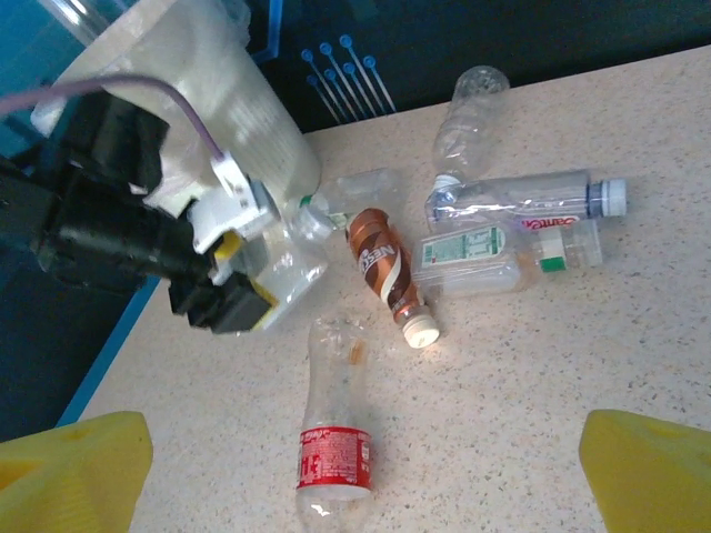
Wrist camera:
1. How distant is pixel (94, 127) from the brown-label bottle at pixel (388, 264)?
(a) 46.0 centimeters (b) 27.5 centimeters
b
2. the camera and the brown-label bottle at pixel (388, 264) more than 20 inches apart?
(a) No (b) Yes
a
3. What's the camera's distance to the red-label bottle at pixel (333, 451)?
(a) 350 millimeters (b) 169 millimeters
a
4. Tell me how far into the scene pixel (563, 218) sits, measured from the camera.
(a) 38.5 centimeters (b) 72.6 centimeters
a
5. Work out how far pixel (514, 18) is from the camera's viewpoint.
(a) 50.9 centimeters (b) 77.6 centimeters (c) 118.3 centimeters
a
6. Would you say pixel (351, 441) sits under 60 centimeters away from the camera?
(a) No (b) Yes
b
